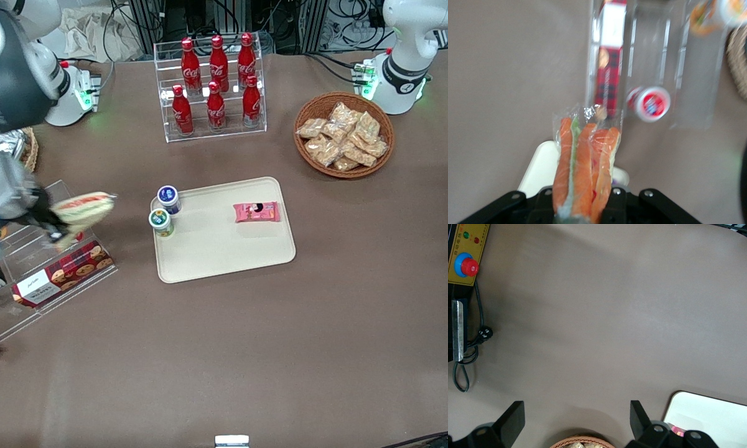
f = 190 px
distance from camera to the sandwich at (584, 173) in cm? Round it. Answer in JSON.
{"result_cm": 12}
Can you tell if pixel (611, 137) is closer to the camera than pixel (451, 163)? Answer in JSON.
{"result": true}
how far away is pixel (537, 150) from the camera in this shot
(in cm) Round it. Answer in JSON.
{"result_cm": 49}
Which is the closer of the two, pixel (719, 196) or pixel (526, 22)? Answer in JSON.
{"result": "pixel (526, 22)"}
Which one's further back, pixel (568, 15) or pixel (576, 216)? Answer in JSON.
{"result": "pixel (568, 15)"}
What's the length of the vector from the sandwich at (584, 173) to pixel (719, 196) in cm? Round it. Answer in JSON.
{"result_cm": 64}
